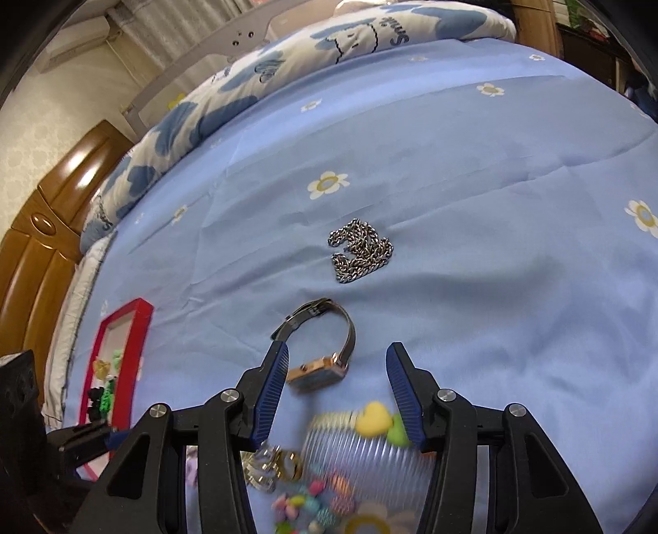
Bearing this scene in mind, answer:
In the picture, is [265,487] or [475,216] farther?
[475,216]

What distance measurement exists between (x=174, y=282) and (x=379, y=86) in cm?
48.6

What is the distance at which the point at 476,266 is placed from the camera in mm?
143

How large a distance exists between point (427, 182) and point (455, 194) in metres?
0.031

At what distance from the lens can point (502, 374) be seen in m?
0.108

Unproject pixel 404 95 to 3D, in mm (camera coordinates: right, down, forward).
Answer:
(112, -302, 315)

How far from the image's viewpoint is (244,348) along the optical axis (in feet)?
0.626

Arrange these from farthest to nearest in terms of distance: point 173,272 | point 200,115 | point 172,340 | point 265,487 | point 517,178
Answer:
point 200,115
point 173,272
point 172,340
point 517,178
point 265,487

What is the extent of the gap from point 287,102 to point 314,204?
0.472 m

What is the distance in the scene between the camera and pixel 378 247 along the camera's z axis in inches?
7.41

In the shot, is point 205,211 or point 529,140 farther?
point 205,211

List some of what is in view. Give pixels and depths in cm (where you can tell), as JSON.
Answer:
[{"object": "red tray", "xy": [136, 329], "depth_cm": 25.7}, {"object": "clear hair comb", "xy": [370, 452]}, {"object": "silver chain", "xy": [362, 251]}, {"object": "gold-cased watch", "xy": [317, 370], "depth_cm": 13.9}, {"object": "quilt", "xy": [247, 82], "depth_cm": 54.5}]

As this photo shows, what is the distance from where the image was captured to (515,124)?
0.639 ft

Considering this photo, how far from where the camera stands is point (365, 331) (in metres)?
0.158

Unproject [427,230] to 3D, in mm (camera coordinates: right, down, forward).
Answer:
(69, -39, 177)

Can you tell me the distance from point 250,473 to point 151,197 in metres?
0.852

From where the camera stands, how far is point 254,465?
131 millimetres

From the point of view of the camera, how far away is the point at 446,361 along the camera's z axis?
0.126 metres
